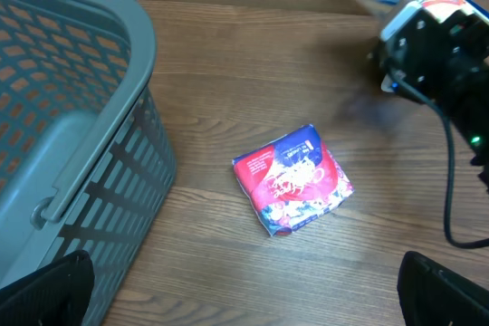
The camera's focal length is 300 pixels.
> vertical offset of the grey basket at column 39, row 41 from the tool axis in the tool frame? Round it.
Up 5 centimetres
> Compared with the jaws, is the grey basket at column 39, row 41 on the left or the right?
Left
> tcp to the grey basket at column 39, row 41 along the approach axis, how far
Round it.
29 centimetres
